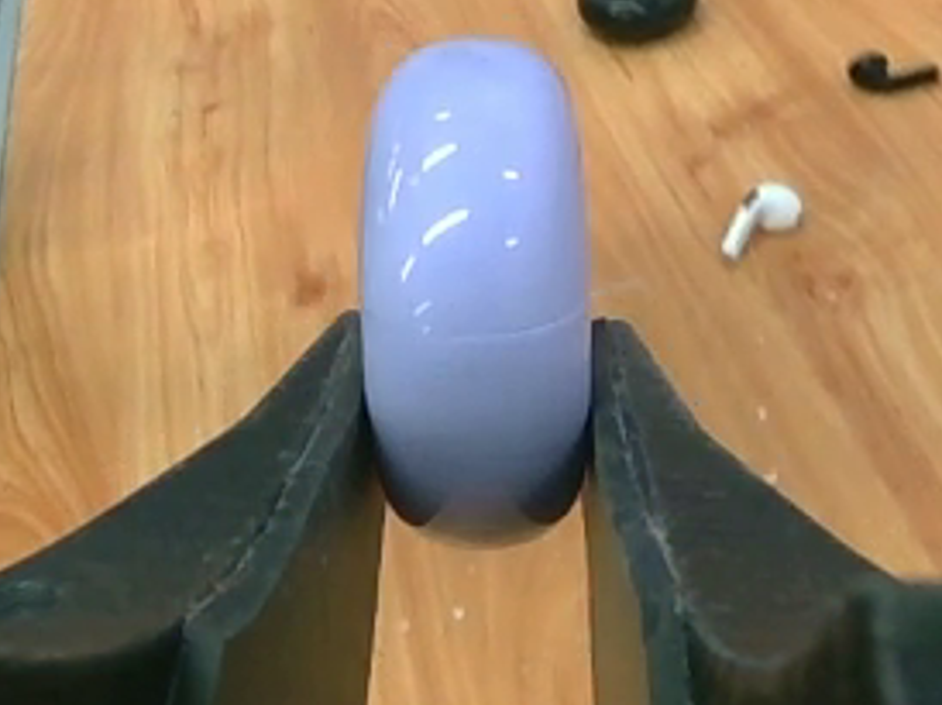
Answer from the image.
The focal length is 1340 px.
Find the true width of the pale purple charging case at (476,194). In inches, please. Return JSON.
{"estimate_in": 0.8}

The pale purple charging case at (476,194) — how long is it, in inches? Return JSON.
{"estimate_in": 1.8}

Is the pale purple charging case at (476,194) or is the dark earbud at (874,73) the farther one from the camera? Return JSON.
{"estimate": "dark earbud"}

